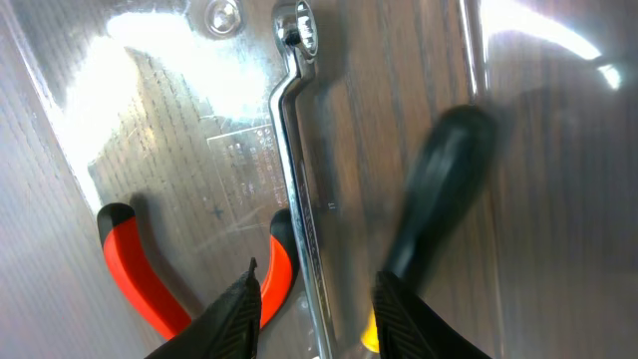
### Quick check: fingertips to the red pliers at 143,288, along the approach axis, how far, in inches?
The red pliers at 143,288: 1.2 in.

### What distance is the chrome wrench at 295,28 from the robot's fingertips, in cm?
The chrome wrench at 295,28 is 8.7 cm away.

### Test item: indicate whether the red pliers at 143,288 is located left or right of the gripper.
The red pliers at 143,288? left.

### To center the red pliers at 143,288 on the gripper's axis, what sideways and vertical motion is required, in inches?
The gripper should go 2.8 in left and 1.0 in down.

